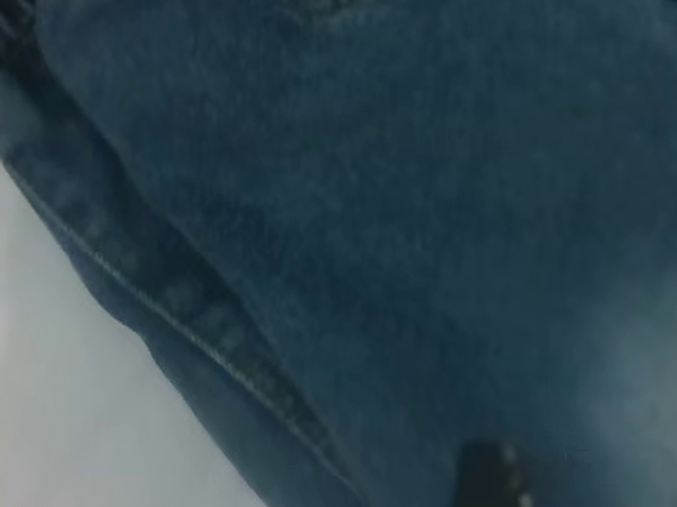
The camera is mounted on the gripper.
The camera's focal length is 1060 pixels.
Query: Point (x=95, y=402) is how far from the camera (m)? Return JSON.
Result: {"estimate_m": 0.325}
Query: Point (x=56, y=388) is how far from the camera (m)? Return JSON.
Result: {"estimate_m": 0.327}
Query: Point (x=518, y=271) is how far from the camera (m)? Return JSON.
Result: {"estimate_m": 0.314}
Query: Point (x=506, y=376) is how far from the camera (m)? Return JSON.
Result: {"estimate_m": 0.300}
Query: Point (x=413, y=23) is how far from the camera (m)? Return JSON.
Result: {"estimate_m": 0.358}
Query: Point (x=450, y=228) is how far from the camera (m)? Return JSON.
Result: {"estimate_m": 0.322}
